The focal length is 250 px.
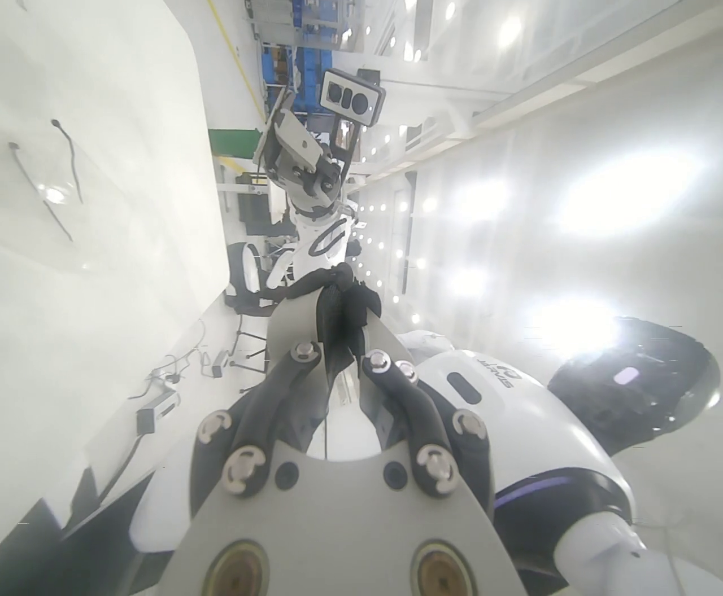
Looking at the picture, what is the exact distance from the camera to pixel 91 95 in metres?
0.304

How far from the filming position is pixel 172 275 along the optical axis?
1.515 feet

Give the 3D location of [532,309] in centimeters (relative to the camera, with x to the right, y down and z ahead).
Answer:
(406.0, 28.3, 554.2)

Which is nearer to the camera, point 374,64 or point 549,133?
point 549,133

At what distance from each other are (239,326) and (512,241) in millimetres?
5838

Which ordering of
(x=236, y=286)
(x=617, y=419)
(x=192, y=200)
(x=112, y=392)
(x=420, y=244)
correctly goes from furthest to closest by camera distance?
(x=420, y=244) → (x=236, y=286) → (x=192, y=200) → (x=617, y=419) → (x=112, y=392)

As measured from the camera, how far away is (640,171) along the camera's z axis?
375.6 centimetres

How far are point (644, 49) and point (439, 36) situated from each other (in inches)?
147.17

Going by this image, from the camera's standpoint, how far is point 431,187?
21.906 feet

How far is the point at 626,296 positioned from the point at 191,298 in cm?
604.8

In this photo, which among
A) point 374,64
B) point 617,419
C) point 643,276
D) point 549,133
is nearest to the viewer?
point 617,419

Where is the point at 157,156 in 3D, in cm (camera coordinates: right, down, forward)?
(-33.1, -24.3, 44.0)

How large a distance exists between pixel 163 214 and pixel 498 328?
7.159 meters

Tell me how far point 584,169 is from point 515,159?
4.319 ft

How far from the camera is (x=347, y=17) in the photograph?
4688 mm

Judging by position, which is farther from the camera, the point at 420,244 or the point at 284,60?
the point at 420,244

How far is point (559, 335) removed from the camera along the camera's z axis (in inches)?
203.24

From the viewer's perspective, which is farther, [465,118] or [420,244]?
[420,244]

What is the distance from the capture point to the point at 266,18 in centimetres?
418.1

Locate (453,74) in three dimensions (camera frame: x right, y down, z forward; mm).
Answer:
(2204, -4633, 5263)

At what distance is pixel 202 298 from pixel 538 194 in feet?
20.998

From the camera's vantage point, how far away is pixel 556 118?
4.544 metres

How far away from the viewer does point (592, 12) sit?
3.748 metres
